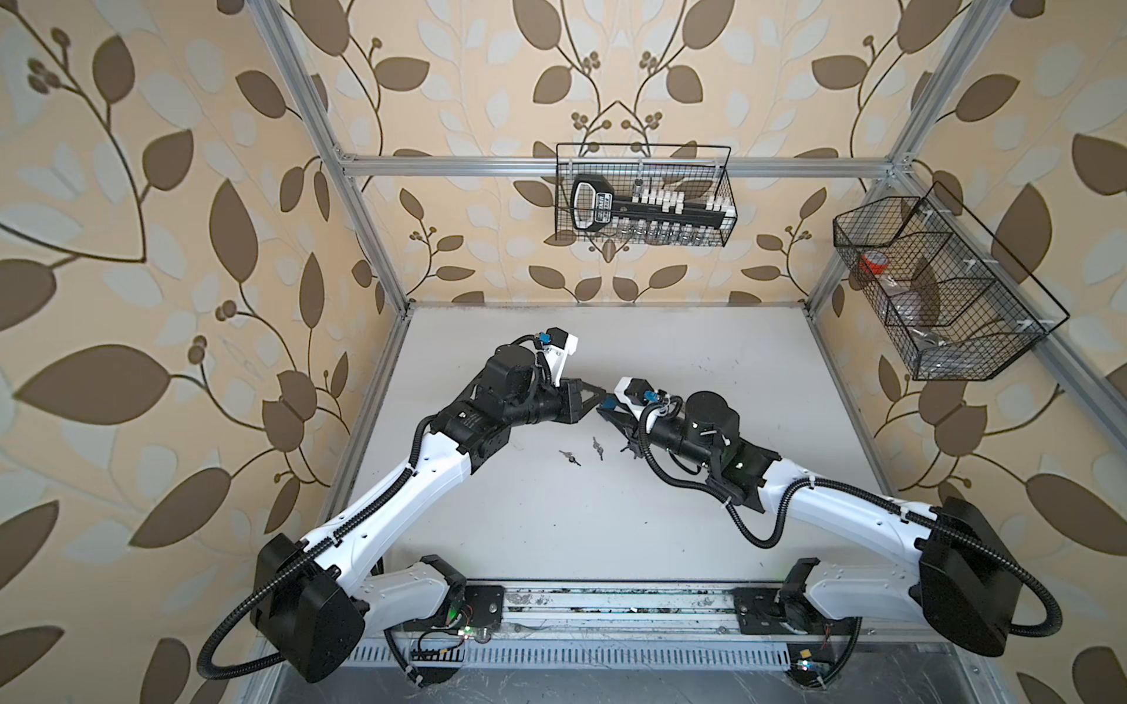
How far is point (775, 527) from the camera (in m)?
0.533
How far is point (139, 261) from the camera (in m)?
0.542
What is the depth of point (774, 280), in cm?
119.9
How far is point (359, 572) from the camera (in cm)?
42.5
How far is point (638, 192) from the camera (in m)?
0.826
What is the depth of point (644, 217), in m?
0.876
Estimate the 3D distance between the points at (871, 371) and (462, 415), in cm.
95.3
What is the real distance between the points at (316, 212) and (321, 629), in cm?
81.7
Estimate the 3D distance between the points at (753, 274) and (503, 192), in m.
0.697
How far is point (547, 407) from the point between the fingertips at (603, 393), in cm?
12.7
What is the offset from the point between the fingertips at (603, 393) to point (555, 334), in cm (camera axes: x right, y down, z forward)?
-7.8, -9.9, -5.5
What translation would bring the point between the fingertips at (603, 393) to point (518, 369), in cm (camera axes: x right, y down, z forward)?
-12.1, -4.8, -16.0
